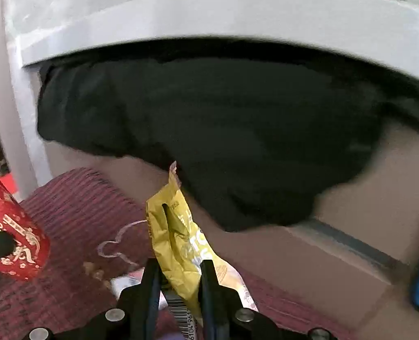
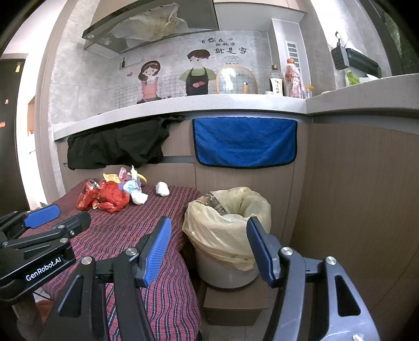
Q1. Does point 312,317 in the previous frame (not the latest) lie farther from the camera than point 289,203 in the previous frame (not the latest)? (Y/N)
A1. Y

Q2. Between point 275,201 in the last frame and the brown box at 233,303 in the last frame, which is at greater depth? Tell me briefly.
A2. Looks like point 275,201 in the last frame.

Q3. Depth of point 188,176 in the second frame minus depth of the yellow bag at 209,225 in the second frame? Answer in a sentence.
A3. Point 188,176 in the second frame is farther by 22.4 centimeters.

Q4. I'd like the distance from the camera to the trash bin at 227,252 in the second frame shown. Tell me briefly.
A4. Approximately 37.5 centimeters.

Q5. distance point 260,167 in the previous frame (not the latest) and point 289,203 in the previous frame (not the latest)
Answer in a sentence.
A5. My estimate is 3.9 centimeters.

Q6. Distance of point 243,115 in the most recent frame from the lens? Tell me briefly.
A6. Estimated at 51.9 centimeters.

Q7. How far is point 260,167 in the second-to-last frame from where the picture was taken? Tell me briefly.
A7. 21.8 centimeters, roughly.

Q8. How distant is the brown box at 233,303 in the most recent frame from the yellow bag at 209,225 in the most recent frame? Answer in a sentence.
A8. It's about 29.1 centimeters.

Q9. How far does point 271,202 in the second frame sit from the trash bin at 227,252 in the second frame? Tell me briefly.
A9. Estimated: 30.2 centimeters.

